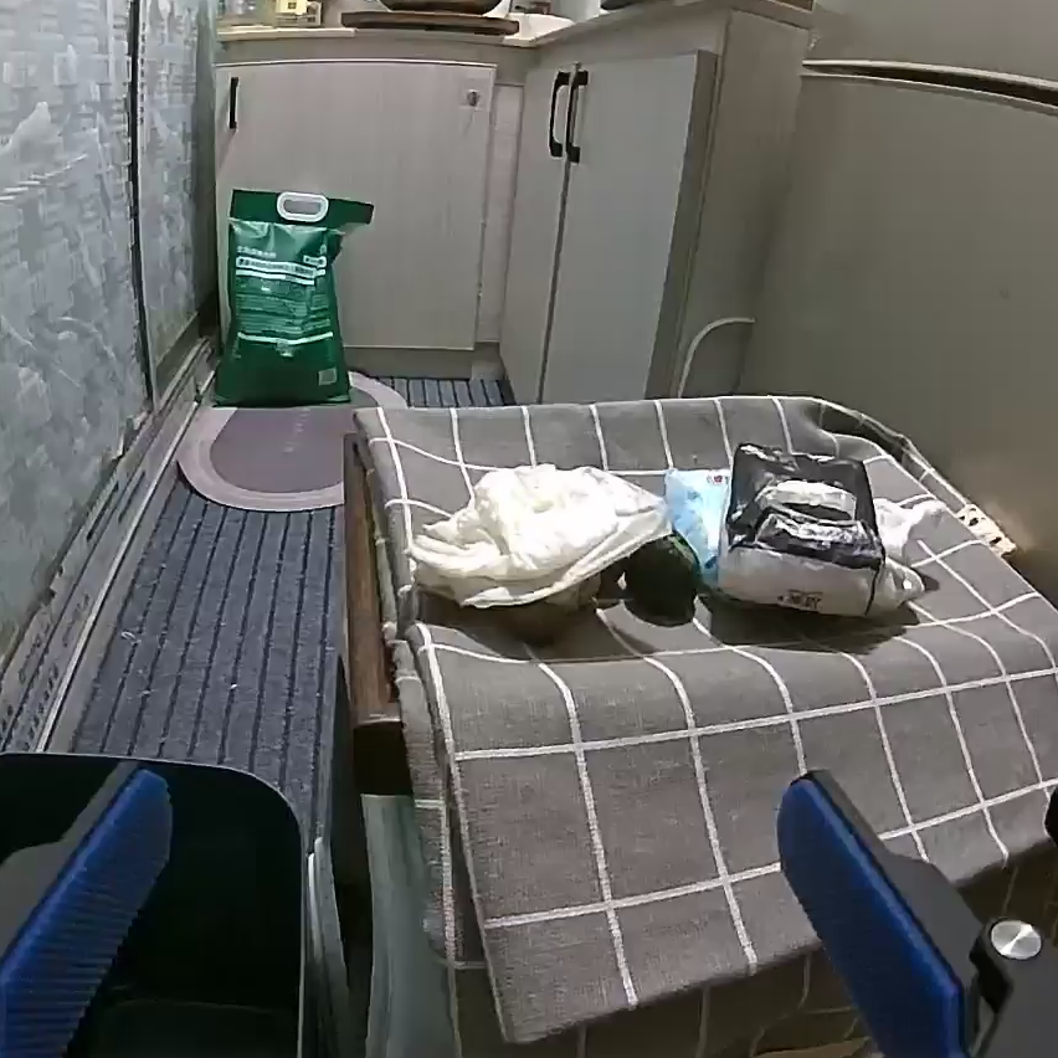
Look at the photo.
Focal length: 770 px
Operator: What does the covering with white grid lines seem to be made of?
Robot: It seems to be made of woven fabric.
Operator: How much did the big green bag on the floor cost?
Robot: Can't tell from the photo.
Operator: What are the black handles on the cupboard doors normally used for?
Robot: They are used for pulling the cupboard doors open and shut.
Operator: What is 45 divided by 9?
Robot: 45 divided by 9 is 5.
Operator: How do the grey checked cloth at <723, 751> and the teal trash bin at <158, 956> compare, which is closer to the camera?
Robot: grey checked cloth
